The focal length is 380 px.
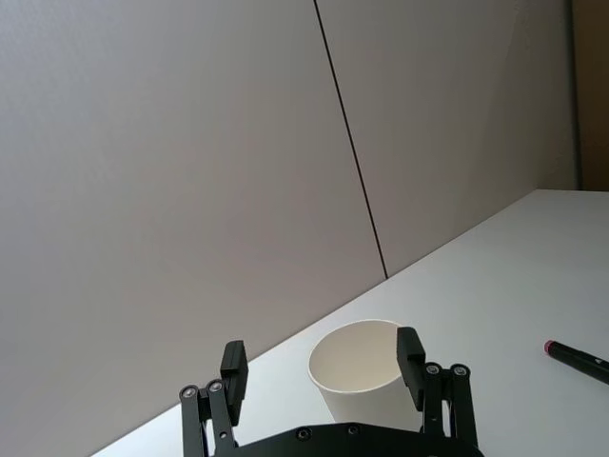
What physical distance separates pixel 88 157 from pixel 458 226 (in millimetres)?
591

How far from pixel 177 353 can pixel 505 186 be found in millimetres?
646

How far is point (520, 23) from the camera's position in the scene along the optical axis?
2.104 ft

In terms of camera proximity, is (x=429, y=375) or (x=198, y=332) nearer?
(x=429, y=375)

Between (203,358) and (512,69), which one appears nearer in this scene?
(203,358)

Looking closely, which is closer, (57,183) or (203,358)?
(57,183)

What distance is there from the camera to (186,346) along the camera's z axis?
18.68 inches

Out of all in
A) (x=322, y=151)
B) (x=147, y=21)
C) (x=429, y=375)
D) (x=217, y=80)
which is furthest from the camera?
(x=322, y=151)

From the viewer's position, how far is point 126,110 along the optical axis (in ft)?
1.353

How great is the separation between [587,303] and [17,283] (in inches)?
24.55

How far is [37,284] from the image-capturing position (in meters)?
0.389

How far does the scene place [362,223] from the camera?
0.584 meters

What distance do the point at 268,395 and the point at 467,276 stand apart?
1.090 feet

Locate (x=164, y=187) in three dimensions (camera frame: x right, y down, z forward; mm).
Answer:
(-167, -42, 441)

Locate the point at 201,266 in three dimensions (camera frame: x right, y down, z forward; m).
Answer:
(-0.132, 0.054, 0.473)

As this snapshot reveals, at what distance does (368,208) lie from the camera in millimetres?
588

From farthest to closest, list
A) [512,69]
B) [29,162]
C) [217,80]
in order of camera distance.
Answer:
[512,69] > [217,80] > [29,162]

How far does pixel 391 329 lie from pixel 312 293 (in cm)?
25.0

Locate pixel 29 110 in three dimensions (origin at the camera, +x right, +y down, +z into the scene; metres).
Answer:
(-0.275, -0.112, 0.370)

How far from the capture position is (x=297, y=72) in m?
0.503

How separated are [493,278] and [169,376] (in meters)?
0.458

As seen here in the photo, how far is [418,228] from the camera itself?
2.098 ft

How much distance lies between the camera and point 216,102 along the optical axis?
1.506 ft
